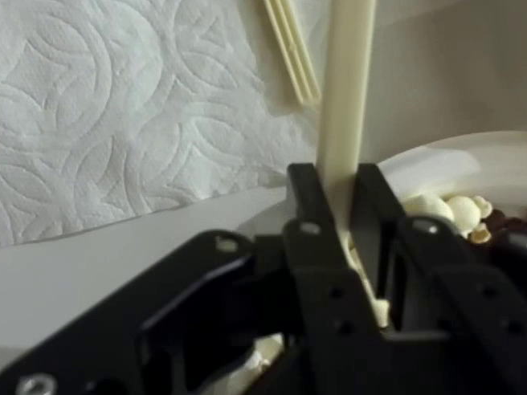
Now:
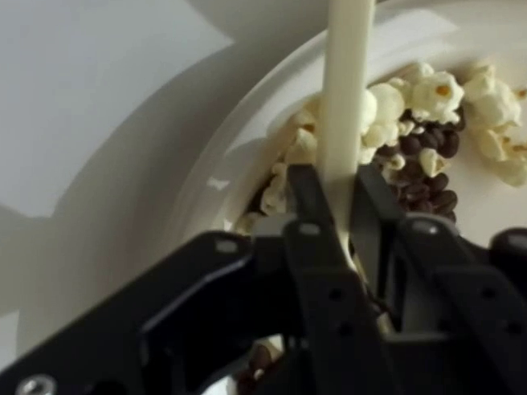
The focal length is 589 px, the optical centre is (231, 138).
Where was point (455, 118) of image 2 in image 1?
out of view
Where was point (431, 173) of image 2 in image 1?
out of view
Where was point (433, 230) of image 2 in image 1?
on the gripper
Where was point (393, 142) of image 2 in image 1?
out of view
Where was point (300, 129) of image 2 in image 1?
hidden
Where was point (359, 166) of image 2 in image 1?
on the gripper
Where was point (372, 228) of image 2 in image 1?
on the gripper
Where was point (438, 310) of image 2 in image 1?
on the gripper
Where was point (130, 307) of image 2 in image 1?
on the gripper
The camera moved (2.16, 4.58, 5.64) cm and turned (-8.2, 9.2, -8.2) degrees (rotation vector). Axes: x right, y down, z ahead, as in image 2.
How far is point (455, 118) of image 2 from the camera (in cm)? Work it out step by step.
In image 1: out of view, so can't triangulate
Estimated depth ≈ 18.8 cm
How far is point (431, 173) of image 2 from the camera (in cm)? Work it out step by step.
In image 1: out of view, so can't triangulate
Estimated depth ≈ 19.1 cm
